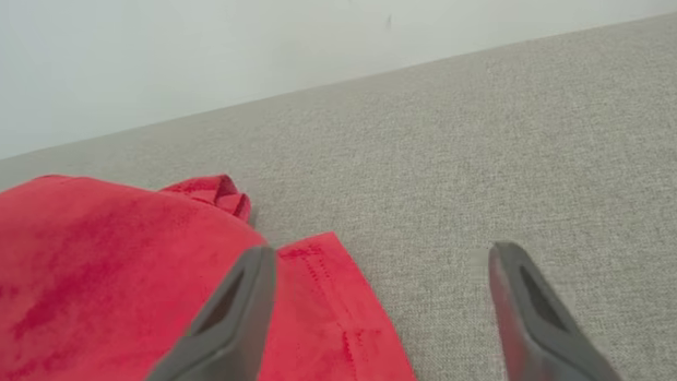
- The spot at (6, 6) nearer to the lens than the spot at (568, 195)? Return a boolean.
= False
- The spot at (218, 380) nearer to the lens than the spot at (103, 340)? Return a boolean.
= True
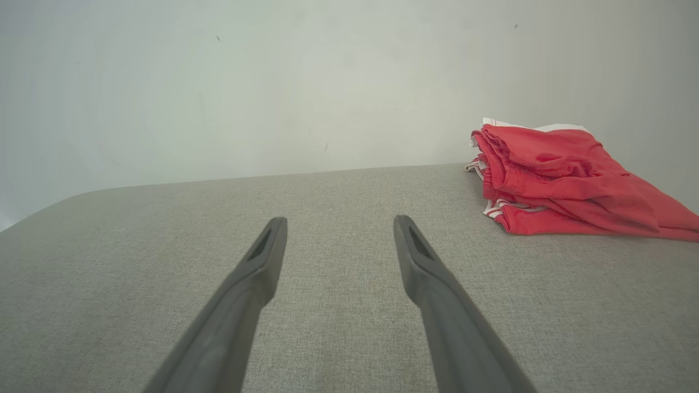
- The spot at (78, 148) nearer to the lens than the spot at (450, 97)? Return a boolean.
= False
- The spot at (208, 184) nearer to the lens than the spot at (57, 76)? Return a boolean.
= True
